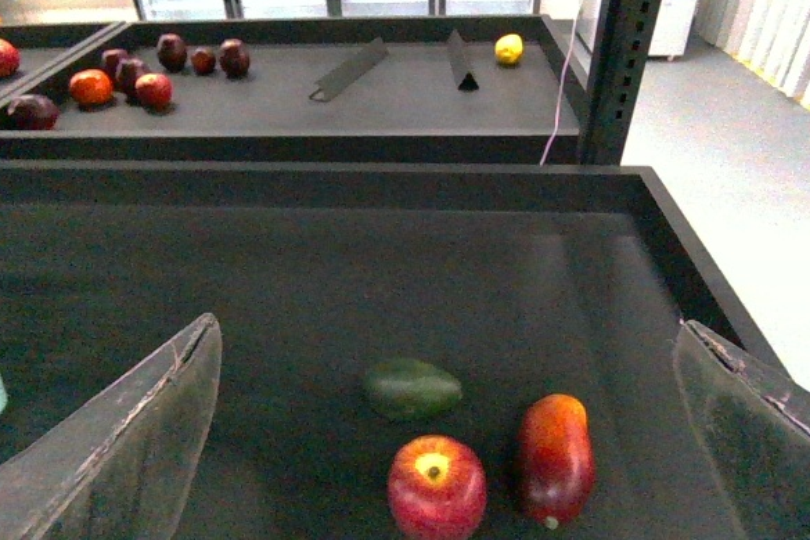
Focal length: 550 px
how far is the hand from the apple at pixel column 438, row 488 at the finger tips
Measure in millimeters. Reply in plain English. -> Roughly 376 millimeters.
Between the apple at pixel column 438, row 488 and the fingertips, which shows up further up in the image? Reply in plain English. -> The fingertips are further up in the image.
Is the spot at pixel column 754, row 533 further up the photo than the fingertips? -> No.
